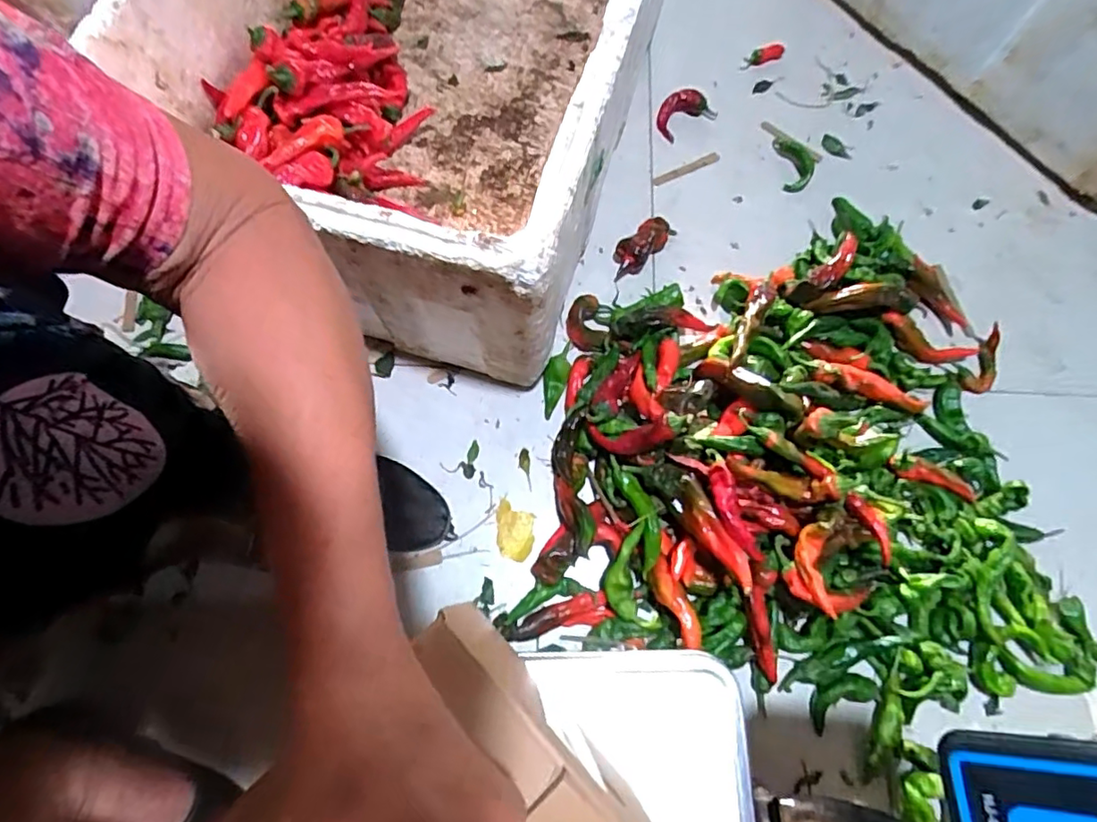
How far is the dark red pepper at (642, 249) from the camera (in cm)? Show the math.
Endpoints: (669, 225), (614, 280)
Physical span ≈ 9.4 cm
Span in pixels = sqrt((669 - 614)^2 + (280 - 225)^2) = 78 px
Focal length ≈ 590 px
Depth = focal length * physical span / span in pixels = 590 * 9.4 / 78 = 71.1 cm
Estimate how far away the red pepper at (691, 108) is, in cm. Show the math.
Endpoints: (656, 127), (706, 99)
Physical span ≈ 7.7 cm
Span in pixels = sqrt((706 - 656)^2 + (127 - 99)^2) = 57 px
Depth = focal length * physical span / span in pixels = 590 * 7.7 / 57 = 79.7 cm
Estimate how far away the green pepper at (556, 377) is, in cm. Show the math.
Endpoints: (564, 346), (549, 418)
Physical span ≈ 8.3 cm
Span in pixels = sqrt((564 - 549)^2 + (418 - 346)^2) = 74 px
Depth = focal length * physical span / span in pixels = 590 * 8.3 / 74 = 66.2 cm
